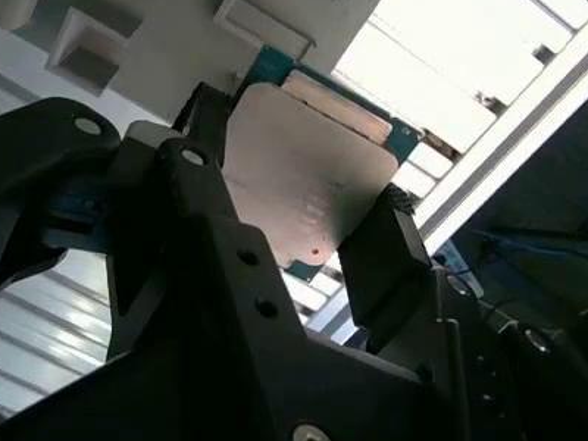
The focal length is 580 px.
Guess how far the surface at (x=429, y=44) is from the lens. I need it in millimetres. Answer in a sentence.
I'd say 341 mm.
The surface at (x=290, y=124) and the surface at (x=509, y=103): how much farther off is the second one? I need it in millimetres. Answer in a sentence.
The surface at (x=509, y=103) is 224 mm farther back.
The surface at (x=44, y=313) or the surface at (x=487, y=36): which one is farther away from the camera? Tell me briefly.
Probably the surface at (x=44, y=313).
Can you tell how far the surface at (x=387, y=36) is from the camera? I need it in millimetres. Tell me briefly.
Estimated at 337 mm.
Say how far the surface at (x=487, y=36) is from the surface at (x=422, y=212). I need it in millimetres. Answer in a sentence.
I get 122 mm.
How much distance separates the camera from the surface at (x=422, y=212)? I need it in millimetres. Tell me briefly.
402 mm.
